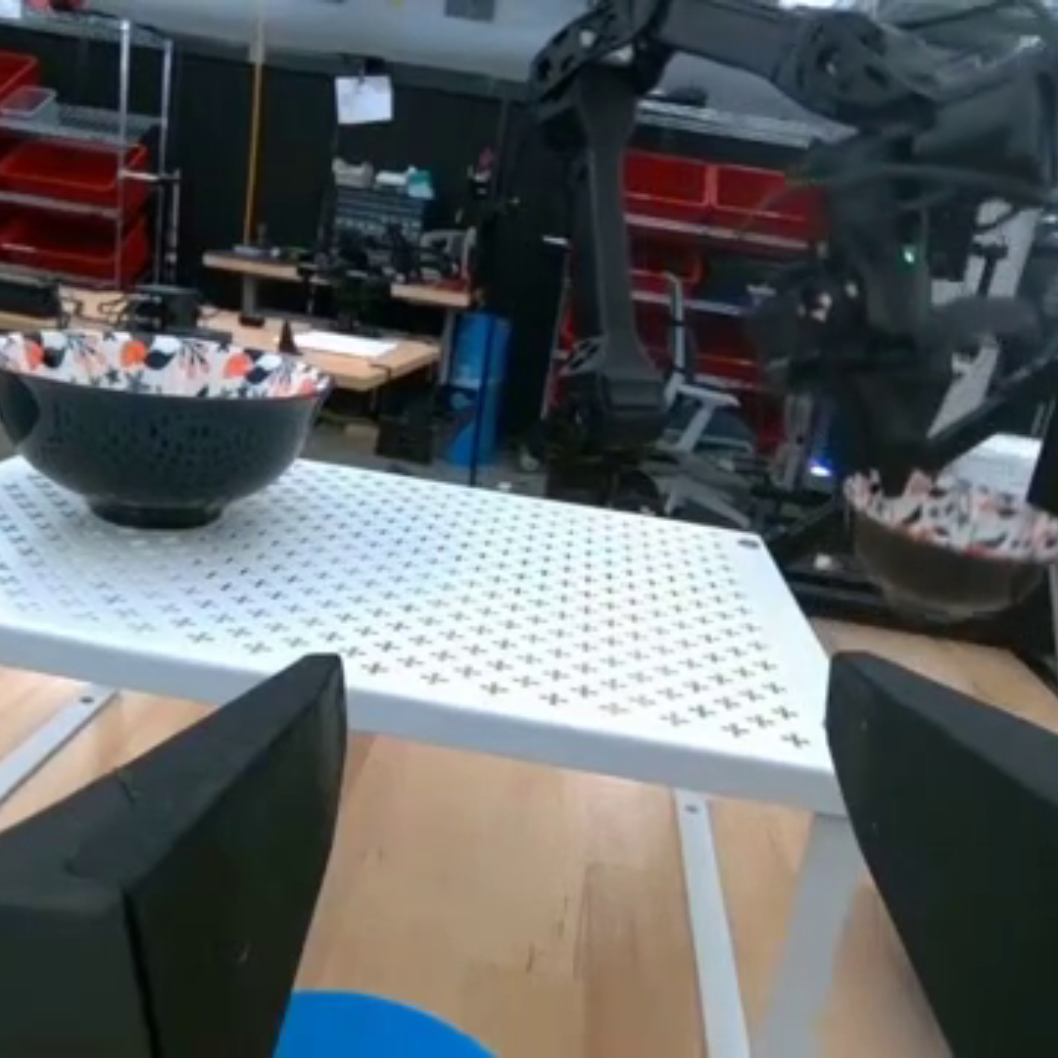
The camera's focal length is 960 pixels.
Operator: When the bowl at (160, 421) is moved to the white perforated board at (583, 636), does it go right or left in the photo?
Robot: right
Operator: For grasp planning: is the width of the bowl at (160, 421) less than 0.18 m? Yes or no?
Robot: yes
Operator: To get to the white perforated board at (583, 636), does the bowl at (160, 421) need to travel up or down in the frame?
Robot: down
